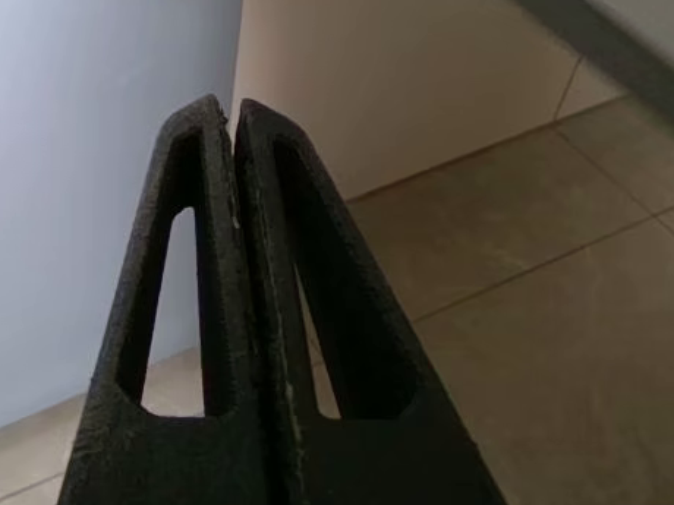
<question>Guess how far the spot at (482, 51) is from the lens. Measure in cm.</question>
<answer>120.2</answer>
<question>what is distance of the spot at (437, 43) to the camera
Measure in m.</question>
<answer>1.135</answer>
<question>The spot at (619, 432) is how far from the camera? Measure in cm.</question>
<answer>122.5</answer>
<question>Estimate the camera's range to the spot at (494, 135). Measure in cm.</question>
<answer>135.7</answer>
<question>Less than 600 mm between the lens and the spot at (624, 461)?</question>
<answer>No.</answer>
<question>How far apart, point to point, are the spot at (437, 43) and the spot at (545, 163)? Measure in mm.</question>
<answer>393</answer>
